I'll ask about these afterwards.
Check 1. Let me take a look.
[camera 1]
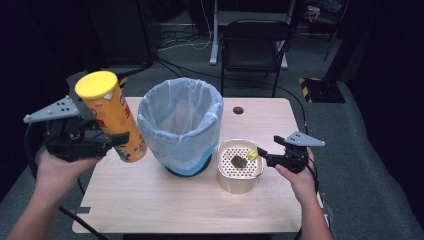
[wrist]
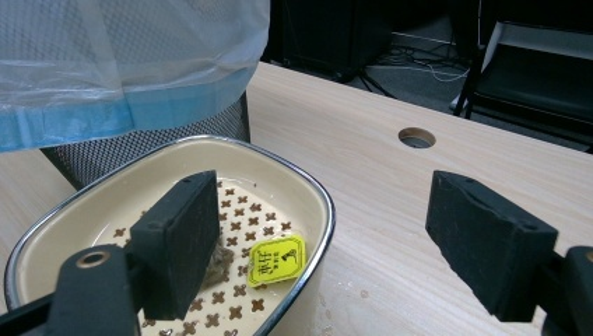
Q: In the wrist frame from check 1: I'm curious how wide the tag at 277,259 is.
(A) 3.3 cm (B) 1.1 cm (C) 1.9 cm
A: A
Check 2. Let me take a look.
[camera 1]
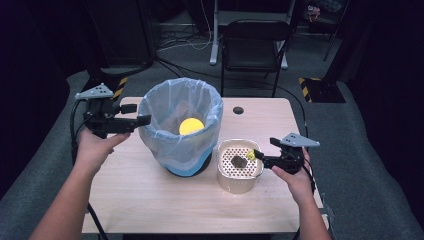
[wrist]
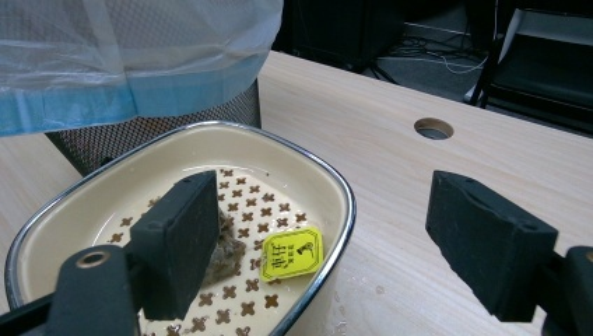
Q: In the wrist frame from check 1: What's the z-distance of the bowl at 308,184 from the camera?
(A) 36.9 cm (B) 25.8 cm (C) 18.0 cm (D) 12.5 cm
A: C
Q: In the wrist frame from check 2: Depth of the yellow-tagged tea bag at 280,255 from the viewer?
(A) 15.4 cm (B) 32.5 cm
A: A
